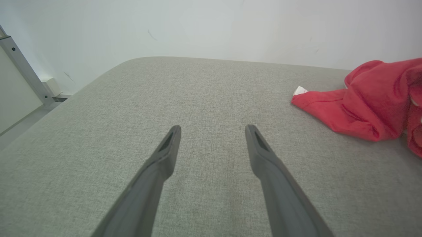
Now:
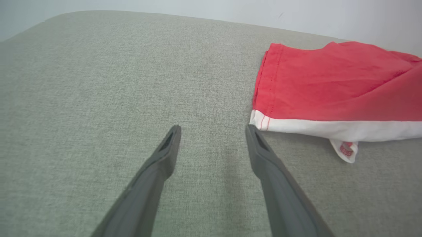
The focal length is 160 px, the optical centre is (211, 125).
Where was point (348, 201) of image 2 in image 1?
out of view
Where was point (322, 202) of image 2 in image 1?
out of view
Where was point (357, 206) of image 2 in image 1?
out of view
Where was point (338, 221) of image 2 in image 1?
out of view
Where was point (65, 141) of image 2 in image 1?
hidden
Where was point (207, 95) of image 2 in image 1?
hidden
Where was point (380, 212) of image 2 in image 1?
out of view
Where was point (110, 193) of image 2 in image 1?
out of view
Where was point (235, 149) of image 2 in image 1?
hidden
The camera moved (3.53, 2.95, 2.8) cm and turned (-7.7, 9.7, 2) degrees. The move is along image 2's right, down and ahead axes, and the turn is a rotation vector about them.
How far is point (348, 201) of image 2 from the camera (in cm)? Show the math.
In image 1: out of view, so can't triangulate
Estimated depth ≈ 12.8 cm
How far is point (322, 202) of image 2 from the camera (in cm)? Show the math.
In image 1: out of view, so can't triangulate
Estimated depth ≈ 12.5 cm
